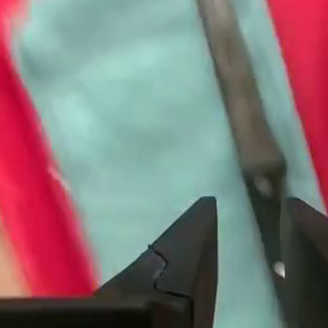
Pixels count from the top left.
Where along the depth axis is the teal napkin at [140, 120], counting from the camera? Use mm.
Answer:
About 201 millimetres
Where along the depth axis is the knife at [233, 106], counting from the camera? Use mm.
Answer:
About 190 millimetres
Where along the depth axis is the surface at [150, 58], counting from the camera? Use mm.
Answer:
About 198 millimetres
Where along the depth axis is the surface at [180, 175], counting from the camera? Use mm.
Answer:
About 199 millimetres
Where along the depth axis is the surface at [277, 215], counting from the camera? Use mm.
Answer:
About 187 millimetres
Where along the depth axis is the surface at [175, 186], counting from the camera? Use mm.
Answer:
About 200 millimetres
